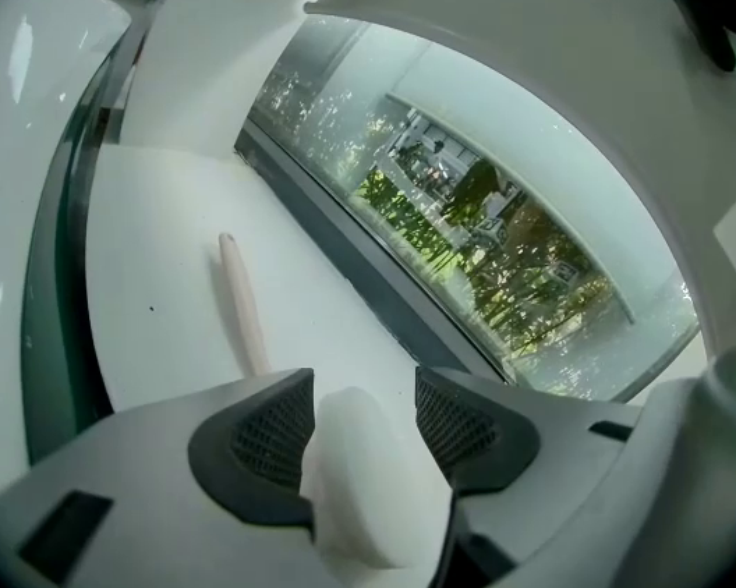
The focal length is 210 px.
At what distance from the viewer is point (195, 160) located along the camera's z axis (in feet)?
0.88

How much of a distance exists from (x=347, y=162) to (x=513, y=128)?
15.08 inches

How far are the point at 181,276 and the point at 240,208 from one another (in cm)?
15.3

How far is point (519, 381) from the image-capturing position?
1.153 ft

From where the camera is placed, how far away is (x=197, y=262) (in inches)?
6.86

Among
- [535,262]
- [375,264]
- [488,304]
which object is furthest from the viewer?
[488,304]

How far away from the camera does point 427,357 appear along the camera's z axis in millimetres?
279

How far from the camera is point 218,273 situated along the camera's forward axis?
0.600 ft

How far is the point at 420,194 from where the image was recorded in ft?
1.38

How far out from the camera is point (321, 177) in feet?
1.34

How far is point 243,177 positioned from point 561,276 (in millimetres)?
634

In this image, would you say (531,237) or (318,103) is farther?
(318,103)

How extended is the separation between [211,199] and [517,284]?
558mm

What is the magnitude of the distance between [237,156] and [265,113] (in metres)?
0.39

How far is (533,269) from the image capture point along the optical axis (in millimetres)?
356

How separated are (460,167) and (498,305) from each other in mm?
300

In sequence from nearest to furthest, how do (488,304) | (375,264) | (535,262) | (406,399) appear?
(406,399)
(375,264)
(535,262)
(488,304)

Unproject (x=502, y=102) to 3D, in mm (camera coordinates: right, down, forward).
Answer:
(279, -381, 282)

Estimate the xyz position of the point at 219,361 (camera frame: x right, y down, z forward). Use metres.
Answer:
(-0.112, 0.054, 0.140)

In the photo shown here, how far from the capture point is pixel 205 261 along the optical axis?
181 mm

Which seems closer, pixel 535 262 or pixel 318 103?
pixel 535 262

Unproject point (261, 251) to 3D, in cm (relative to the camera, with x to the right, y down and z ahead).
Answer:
(-13.1, -5.0, 23.9)
